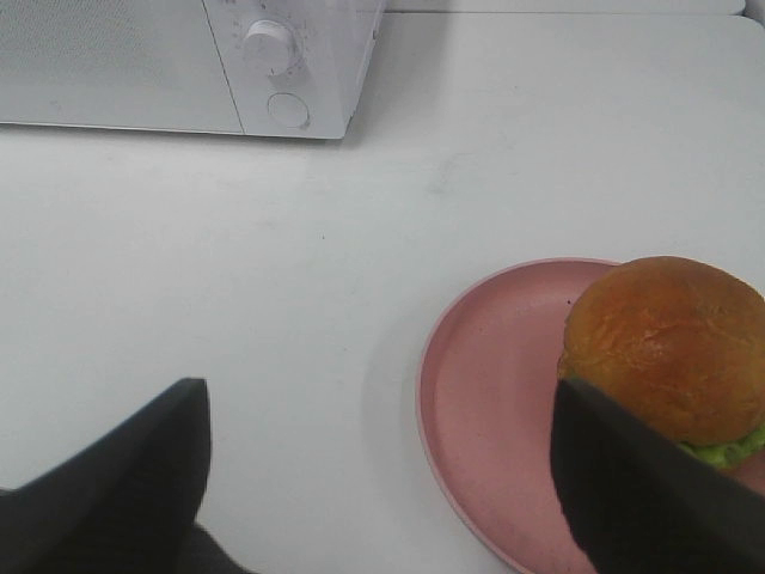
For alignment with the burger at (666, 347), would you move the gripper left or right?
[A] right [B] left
A

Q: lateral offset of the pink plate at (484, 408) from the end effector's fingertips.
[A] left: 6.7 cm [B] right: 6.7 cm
B

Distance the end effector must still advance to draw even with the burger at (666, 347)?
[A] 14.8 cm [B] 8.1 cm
A

